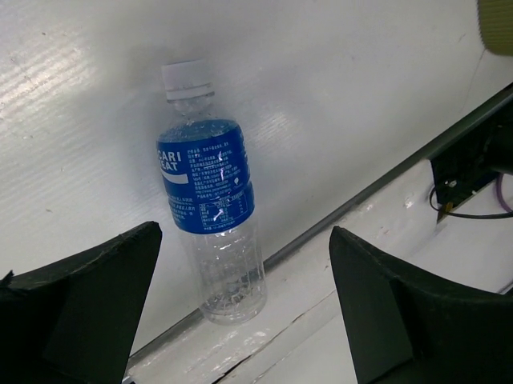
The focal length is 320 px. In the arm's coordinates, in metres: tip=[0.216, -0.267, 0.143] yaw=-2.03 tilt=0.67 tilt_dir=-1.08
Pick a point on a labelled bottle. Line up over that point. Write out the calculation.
Labelled bottle: at (207, 193)
Going straight down, the gripper lands at: (205, 187)
Gap right in the image ≈ 0.001 m
Gap up in the image ≈ -0.004 m
Image right, in the arm's axes = (cos(yaw), sin(yaw)) = (cos(-2.03), sin(-2.03)) = (-0.443, -0.896)
Image up, in the arm's axes = (-sin(yaw), cos(yaw)) = (0.896, -0.443)
Move = gap right × image right + gap up × image up = 0.001 × (-0.443, -0.896) + (-0.004) × (0.896, -0.443) = (-0.004, 0.001) m
Goal = tip + move = (0.216, -0.267) + (-0.004, 0.001) = (0.212, -0.266) m
Length of the move = √((-0.004)² + 0.001²) = 0.004 m
Lined up before the move (within 0.02 m)? 0.004 < 0.02, so yes
